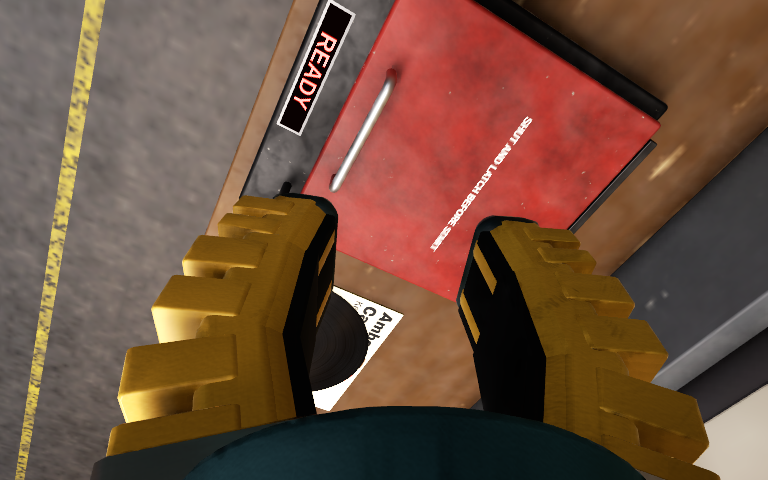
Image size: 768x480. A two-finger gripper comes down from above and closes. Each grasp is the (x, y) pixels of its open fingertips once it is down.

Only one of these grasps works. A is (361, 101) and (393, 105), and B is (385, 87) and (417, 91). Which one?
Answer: A

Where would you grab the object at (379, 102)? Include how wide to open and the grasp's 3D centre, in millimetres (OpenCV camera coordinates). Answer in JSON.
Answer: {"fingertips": [[348, 123], [375, 137]], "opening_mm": 34, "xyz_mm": [-25, -123, 498]}

